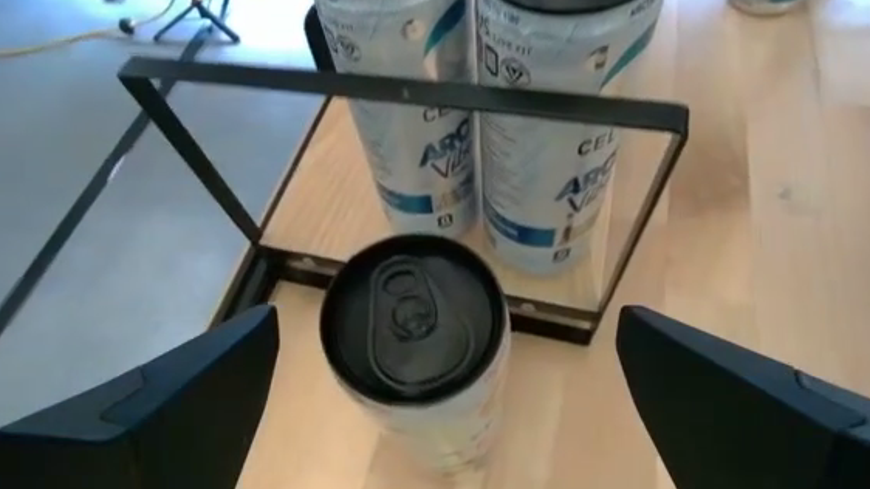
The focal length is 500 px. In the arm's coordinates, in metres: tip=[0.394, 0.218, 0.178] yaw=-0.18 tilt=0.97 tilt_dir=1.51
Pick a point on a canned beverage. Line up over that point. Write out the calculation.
Canned beverage: at (414, 318)
Going straight down, the gripper lands at: (454, 374)
Gap right in the picture ~ -0.010 m
Gap up in the picture ~ 0.016 m
Picture right, in the arm's axes = (cos(yaw), sin(yaw)) = (cos(-0.18), sin(-0.18)) = (0.984, -0.179)
Picture up, in the arm's axes = (-sin(yaw), cos(yaw)) = (0.179, 0.984)
Move = gap right * picture right + gap up * picture up = -0.010 * (0.984, -0.179) + 0.016 * (0.179, 0.984) = (-0.007, 0.018) m
New position = tip + move = (0.394, 0.218) + (-0.007, 0.018) = (0.387, 0.236) m
Distance to move = sqrt((-0.007)**2 + 0.018**2) = 0.019 m
Lined up to begin with (within 0.02 m)? 0.019 < 0.02, so yes
